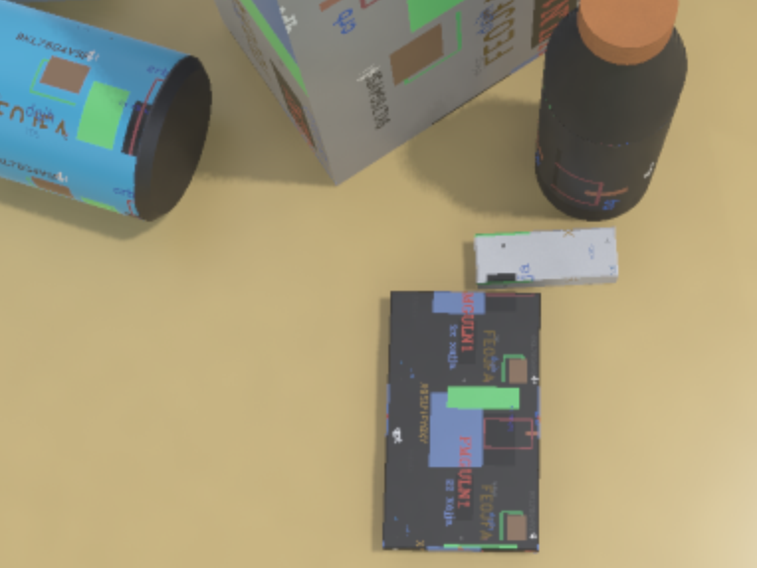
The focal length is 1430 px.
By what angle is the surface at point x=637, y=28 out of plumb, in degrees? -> 90
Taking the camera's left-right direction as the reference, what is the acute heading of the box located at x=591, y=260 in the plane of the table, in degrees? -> 2
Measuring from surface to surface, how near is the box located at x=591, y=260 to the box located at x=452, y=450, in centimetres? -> 0.4
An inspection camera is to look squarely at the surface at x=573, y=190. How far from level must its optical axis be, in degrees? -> 0
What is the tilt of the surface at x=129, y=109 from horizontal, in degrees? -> 5
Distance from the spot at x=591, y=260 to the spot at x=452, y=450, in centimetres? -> 9.2
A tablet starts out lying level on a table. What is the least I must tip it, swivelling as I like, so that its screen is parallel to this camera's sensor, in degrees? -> 15
